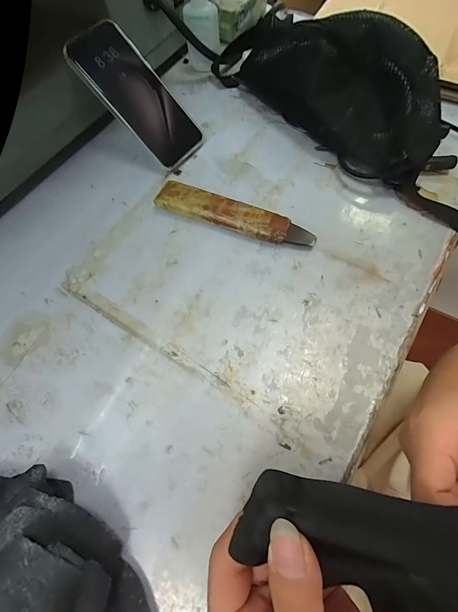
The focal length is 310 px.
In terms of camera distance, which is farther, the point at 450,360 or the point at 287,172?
the point at 287,172

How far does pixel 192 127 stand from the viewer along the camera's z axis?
398 mm

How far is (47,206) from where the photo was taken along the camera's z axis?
371 millimetres

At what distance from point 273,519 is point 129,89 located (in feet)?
1.461

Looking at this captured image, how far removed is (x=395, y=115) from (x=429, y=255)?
6.34 inches

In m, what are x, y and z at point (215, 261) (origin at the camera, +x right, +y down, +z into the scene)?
(-0.015, -0.049, 0.340)

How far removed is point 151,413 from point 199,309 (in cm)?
10.9

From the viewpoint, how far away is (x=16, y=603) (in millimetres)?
182

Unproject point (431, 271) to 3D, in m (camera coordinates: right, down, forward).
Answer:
(0.209, -0.036, 0.315)

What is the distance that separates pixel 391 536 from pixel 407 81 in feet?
1.320

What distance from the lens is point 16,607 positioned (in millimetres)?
182

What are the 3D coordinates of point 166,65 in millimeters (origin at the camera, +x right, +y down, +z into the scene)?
(-101, -385, 490)

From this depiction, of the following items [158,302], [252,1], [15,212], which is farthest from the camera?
[252,1]

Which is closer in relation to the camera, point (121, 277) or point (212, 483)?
point (212, 483)

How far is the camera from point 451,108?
1.361ft

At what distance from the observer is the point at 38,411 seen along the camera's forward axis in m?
0.280

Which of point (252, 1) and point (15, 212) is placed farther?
point (252, 1)

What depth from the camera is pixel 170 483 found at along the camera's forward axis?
255 millimetres

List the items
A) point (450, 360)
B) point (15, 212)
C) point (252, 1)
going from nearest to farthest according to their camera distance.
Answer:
1. point (450, 360)
2. point (15, 212)
3. point (252, 1)

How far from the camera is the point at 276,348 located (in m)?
0.295

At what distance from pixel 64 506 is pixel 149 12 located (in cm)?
56.0

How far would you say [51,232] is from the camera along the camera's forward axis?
358 millimetres

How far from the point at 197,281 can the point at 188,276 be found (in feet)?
0.039
